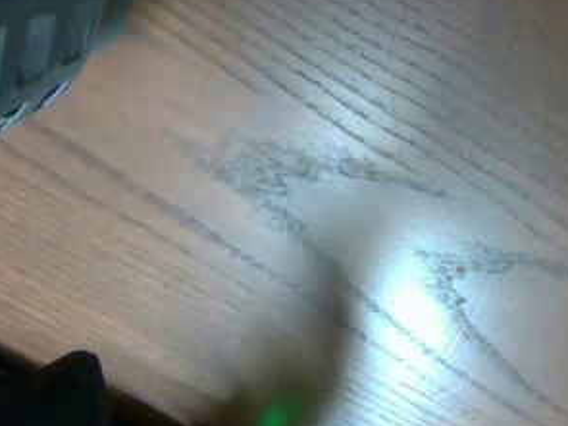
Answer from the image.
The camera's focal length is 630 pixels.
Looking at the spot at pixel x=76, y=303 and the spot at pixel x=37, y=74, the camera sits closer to the spot at pixel x=37, y=74.
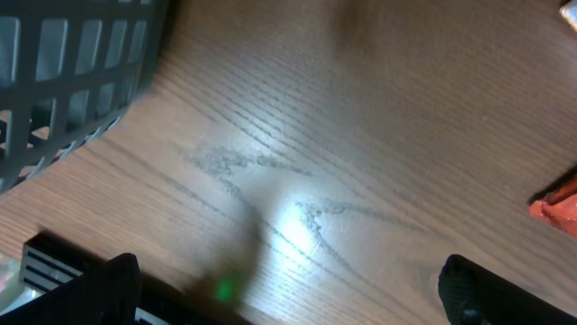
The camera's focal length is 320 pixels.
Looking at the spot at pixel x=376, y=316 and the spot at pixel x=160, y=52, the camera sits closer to the spot at pixel x=160, y=52.
